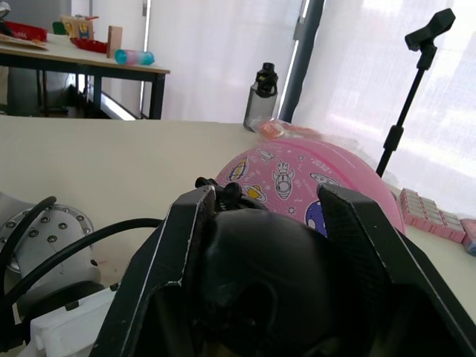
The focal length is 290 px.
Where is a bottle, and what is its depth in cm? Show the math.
Pixel: (263, 91)
Endpoints: (258, 118), (269, 63)
Size in the image = sqrt((269 - 258)**2 + (118 - 63)**2) = 56 px
True size ~ 17.4 cm
Distance = focal length * true size / size in the image = 290 * 17.4 / 56 = 90.1 cm
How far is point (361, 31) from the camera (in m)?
0.889
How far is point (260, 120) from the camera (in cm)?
91.6
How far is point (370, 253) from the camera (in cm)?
6.2
